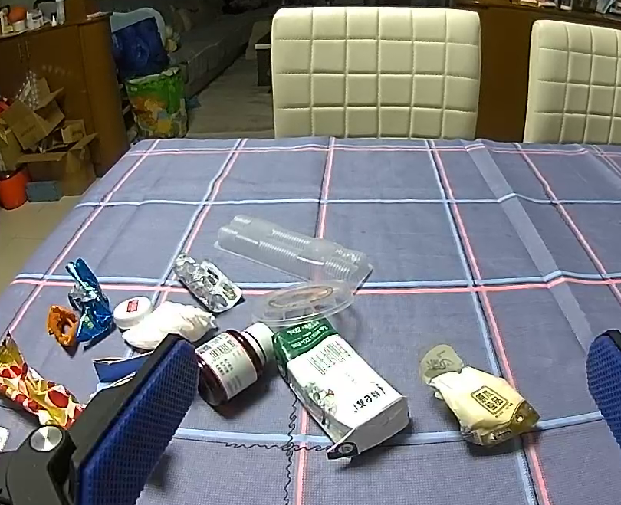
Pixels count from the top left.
[request] Between the spot at pixel (41, 39) and the spot at pixel (120, 306), which is at greater depth?
[reply] the spot at pixel (41, 39)
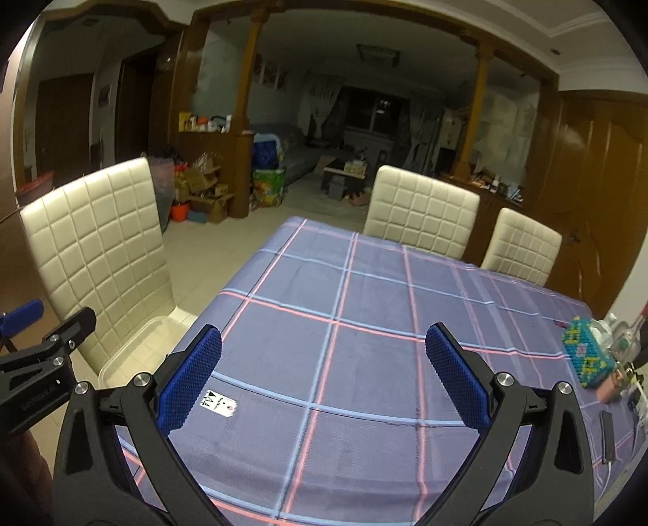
[request] Between the spot at pixel (326, 187) and the spot at pixel (385, 157), which is at greater depth?
[reply] the spot at pixel (385, 157)
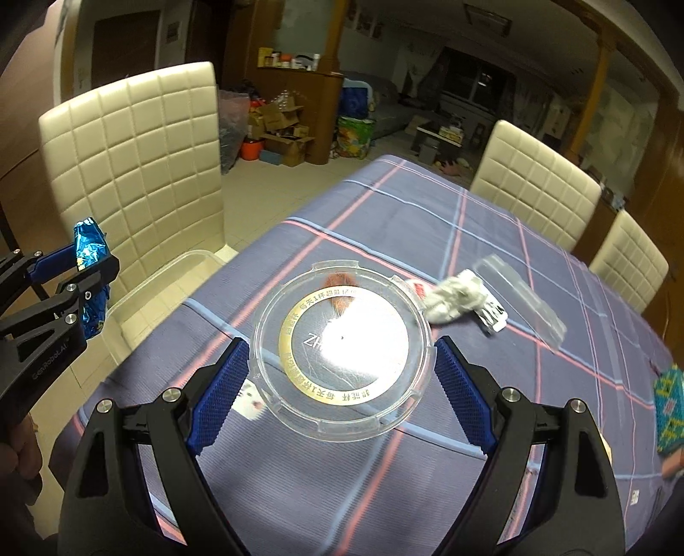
[request] Between the spot at pixel (549, 377) and the spot at pixel (524, 152), which is at greater depth?
[reply] the spot at pixel (524, 152)
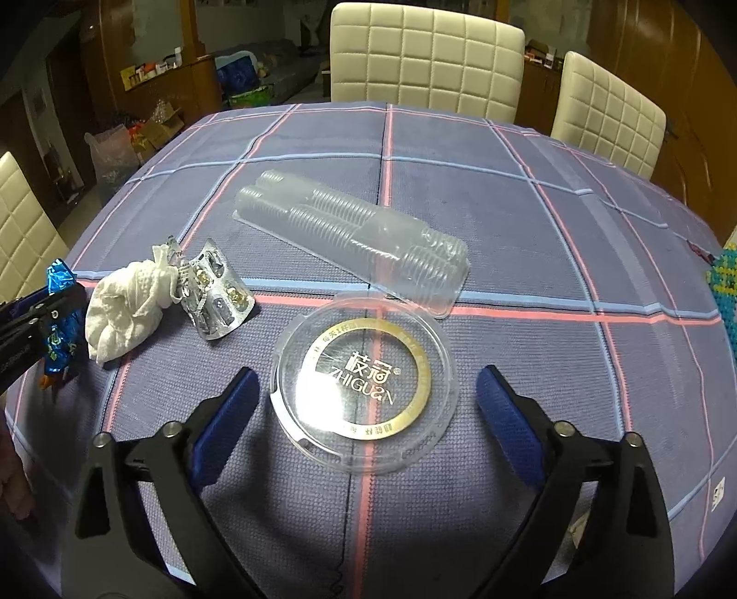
[request] Between the spot at pixel (424, 381) and the spot at pixel (231, 76), which is at greater depth?
[reply] the spot at pixel (231, 76)
